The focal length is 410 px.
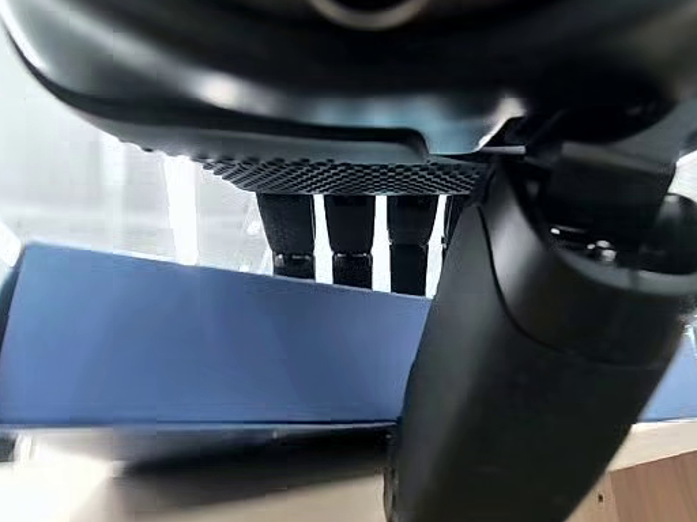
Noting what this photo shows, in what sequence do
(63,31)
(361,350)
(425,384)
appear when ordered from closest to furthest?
1. (63,31)
2. (425,384)
3. (361,350)

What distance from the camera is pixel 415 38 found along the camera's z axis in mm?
46

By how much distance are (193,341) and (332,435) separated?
5.1cm

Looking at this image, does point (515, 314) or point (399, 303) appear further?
point (399, 303)

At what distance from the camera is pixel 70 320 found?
86mm

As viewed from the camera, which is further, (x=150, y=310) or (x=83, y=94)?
(x=150, y=310)

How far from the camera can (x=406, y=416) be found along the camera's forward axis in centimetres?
7.9

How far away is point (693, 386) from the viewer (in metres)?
0.154

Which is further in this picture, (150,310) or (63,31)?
(150,310)

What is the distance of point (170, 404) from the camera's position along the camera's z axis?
85 millimetres

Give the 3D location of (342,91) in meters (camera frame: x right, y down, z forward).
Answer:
(-0.001, -0.021, 0.052)

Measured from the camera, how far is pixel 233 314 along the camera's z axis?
0.319 ft

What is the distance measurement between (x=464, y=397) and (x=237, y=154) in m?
0.051

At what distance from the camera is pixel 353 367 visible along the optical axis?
0.330 feet

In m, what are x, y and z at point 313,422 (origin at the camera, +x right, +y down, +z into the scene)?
(-0.008, 0.036, 0.094)

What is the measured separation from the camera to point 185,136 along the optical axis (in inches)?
2.40

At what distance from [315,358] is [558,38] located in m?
0.080

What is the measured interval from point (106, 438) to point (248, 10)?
0.279ft

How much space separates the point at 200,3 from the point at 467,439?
0.067 meters

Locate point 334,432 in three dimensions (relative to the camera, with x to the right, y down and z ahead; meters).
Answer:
(-0.004, 0.045, 0.110)

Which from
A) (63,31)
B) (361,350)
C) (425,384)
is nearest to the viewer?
(63,31)

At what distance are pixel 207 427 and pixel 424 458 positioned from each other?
4.4cm

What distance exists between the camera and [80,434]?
3.28 inches
